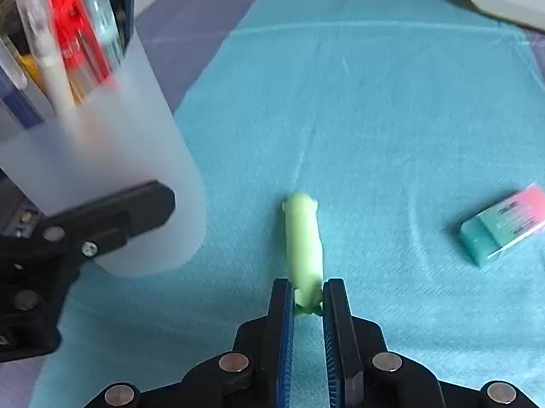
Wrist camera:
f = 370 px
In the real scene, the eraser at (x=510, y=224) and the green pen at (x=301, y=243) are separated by 9 cm, point to point.
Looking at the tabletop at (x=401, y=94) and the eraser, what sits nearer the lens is the eraser.
